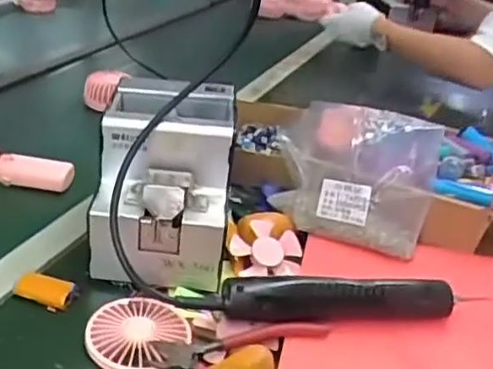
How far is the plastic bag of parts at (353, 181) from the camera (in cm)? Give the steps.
Edges: (283, 153), (433, 195)
Physical span ≈ 16.8 cm
Apparent span = √((433 - 283)² + (195 - 153)²) = 156 px
Focal length ≈ 610 px
Depth = focal length · physical span / apparent span = 610 · 16.8 / 156 = 65.7 cm
